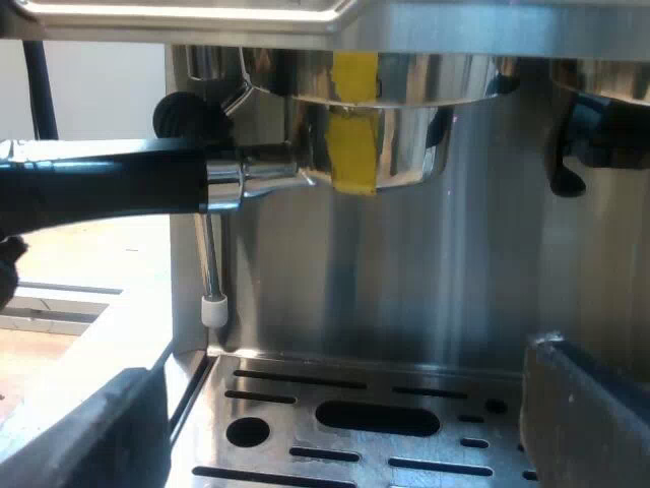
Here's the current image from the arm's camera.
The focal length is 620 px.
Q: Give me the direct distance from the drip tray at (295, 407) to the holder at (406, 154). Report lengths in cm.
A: Around 14 cm
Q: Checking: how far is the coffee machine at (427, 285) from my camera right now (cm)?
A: Around 30 cm
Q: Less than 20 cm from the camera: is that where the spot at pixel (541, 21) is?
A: Yes
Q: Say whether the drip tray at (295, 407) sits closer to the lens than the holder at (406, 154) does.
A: No
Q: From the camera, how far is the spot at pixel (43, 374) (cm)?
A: Around 40 cm
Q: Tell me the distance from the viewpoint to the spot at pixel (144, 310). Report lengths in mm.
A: Around 374 mm
